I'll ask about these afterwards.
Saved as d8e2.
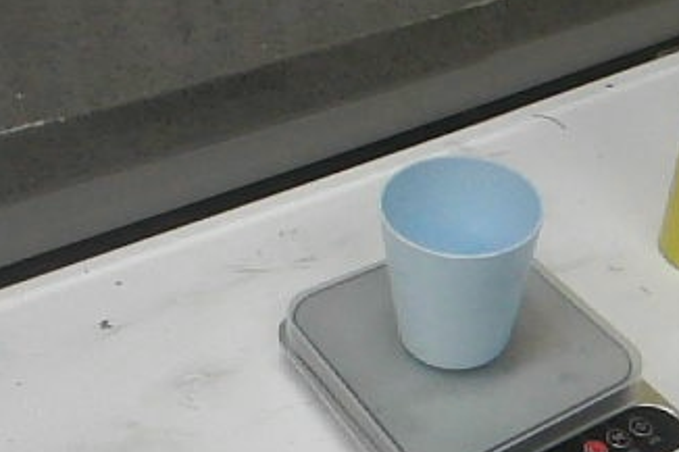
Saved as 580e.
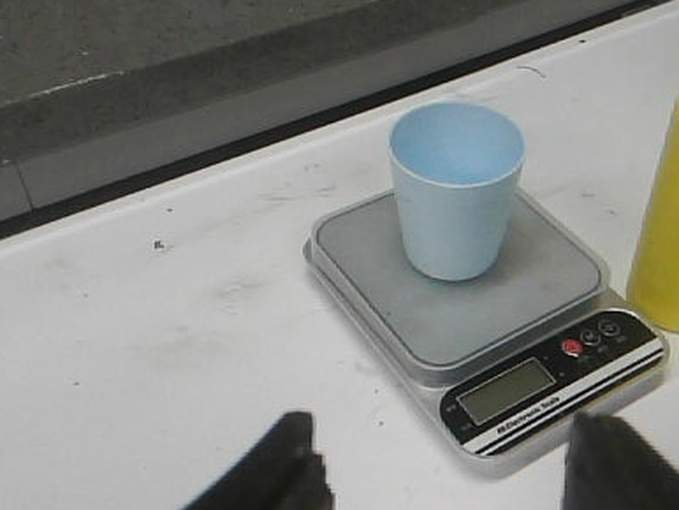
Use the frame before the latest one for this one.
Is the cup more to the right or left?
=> right
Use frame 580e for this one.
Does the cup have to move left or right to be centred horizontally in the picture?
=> left
